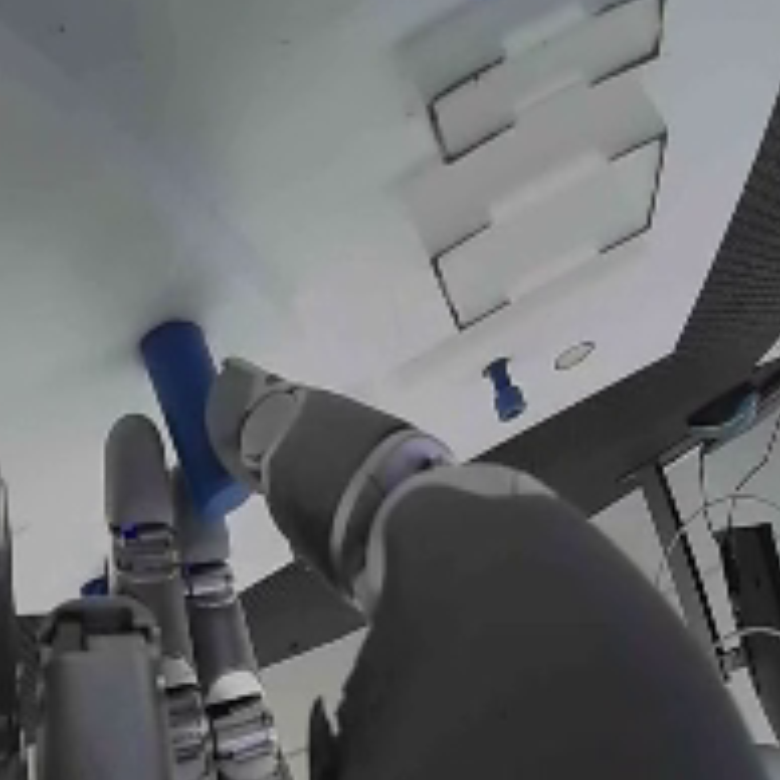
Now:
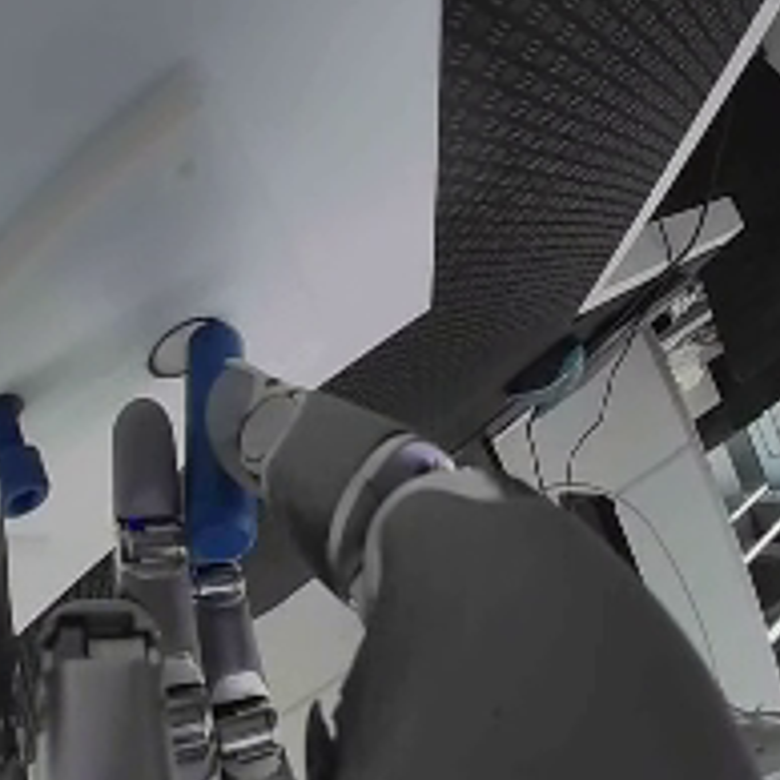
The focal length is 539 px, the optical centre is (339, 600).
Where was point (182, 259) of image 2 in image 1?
[590, 305]
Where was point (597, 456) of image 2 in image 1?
[759, 495]
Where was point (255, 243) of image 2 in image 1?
[617, 303]
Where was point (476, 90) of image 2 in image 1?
[729, 237]
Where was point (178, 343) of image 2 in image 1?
[564, 346]
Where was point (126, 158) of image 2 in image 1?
[600, 260]
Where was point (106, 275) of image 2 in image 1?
[564, 306]
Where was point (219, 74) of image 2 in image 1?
[642, 234]
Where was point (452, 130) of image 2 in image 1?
[713, 255]
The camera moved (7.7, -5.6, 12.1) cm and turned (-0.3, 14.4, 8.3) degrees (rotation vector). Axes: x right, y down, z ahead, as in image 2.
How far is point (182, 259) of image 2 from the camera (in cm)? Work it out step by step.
Match in image 1: (590, 305)
Lens distortion: too large to triangulate
Estimated depth: about 11.4 cm
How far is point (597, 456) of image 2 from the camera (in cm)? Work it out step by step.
Match in image 1: (759, 495)
Lens distortion: too large to triangulate
Estimated depth: about 130.2 cm
